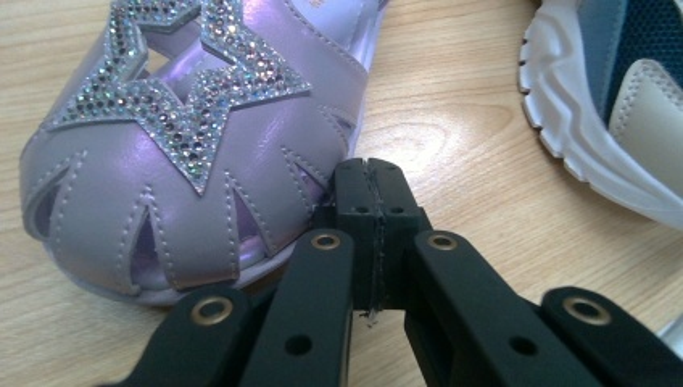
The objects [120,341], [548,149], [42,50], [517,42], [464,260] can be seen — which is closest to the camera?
[464,260]

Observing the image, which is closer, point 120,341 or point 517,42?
point 120,341

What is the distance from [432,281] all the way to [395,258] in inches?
0.63

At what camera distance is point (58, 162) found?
7.4 cm

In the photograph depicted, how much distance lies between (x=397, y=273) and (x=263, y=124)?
4.5 centimetres

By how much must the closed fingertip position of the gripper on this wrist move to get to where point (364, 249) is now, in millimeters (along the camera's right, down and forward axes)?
(-4, 11, -31)

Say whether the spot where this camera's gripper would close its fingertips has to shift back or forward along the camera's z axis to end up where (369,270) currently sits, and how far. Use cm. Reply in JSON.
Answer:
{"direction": "back", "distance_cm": 3.0}

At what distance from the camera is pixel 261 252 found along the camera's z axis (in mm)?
80

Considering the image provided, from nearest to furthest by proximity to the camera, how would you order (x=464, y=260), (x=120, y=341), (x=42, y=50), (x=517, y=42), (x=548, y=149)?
(x=464, y=260) < (x=120, y=341) < (x=42, y=50) < (x=548, y=149) < (x=517, y=42)

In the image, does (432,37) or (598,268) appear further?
(432,37)

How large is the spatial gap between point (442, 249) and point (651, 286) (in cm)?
12.1

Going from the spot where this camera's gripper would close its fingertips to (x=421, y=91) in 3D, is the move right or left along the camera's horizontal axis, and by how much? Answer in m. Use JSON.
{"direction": "right", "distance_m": 0.024}

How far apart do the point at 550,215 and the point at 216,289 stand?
128 millimetres

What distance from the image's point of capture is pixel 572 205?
0.463 ft

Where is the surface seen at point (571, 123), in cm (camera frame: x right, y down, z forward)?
(9.0, -2.8, 13.6)

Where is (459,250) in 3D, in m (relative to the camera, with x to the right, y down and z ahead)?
(0.025, 0.012, 0.072)

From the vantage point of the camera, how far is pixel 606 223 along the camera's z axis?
0.142m

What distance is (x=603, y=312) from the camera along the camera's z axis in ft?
0.188

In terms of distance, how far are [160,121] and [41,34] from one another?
0.085m

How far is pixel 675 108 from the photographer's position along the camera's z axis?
112 millimetres

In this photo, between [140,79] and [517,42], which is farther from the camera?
[517,42]

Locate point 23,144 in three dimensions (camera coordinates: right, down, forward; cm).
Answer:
(-9.3, -1.4, 10.1)

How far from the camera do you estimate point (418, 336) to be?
0.076 metres

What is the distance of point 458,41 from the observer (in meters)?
0.162

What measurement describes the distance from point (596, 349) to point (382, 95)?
11.0 cm

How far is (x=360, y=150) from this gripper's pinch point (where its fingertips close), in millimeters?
24

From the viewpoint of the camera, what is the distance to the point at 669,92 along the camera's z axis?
11.4 centimetres
